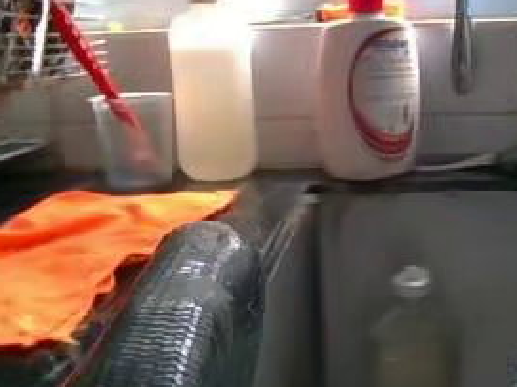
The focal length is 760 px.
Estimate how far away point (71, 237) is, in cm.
46.2
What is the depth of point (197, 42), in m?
0.64
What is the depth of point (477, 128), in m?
0.69
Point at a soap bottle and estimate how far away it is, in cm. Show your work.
Location: (208, 39)
Edge pixels: (171, 59), (251, 56)
Apparent size = √((251 − 171)² + (59 − 56)²) = 80 px
Physical size ≈ 6.7 cm
Depth = focal length × physical size ÷ apparent size = 760 × 6.7 ÷ 80 = 63.6 cm
